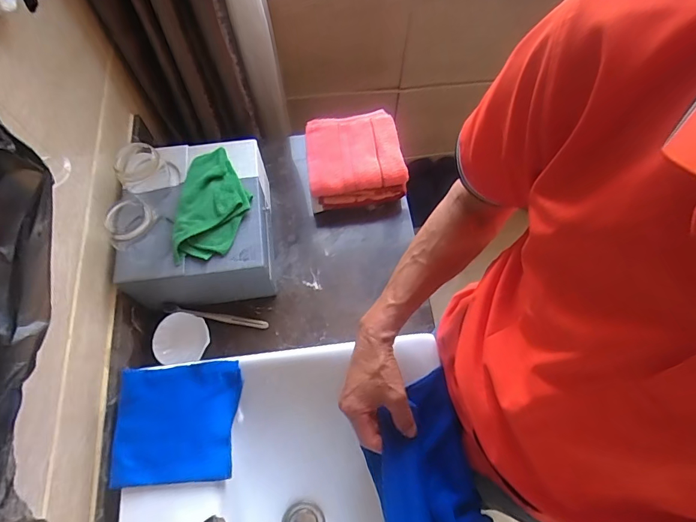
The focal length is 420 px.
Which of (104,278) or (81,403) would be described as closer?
(81,403)

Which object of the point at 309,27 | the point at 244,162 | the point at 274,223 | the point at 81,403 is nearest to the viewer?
the point at 81,403

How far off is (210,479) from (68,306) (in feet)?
0.94

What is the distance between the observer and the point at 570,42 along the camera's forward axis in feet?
0.79

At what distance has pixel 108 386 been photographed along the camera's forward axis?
0.60 metres

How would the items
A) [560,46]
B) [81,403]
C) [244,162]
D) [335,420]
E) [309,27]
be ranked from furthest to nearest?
1. [309,27]
2. [244,162]
3. [335,420]
4. [81,403]
5. [560,46]

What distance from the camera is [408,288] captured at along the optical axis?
50.7 centimetres

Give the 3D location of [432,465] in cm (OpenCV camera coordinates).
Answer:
(10.5, 25.4, 52.0)

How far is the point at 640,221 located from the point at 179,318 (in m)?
0.68

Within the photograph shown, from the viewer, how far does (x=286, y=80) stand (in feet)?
3.35

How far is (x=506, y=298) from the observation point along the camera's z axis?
402 mm

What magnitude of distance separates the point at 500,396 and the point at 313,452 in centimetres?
34.7

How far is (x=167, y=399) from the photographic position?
0.56 m

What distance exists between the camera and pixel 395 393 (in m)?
0.48

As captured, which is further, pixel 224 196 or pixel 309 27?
pixel 309 27

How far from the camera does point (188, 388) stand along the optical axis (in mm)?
568

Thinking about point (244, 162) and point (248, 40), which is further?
point (248, 40)

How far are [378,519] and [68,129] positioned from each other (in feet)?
2.34

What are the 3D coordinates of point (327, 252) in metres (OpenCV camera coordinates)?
(-0.039, -0.017, 0.805)

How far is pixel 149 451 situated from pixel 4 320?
0.26 m

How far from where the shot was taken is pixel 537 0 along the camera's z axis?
39.53 inches

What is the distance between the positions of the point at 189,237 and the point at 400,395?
1.275ft

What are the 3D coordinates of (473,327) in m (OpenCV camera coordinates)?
(0.132, 0.070, 0.443)
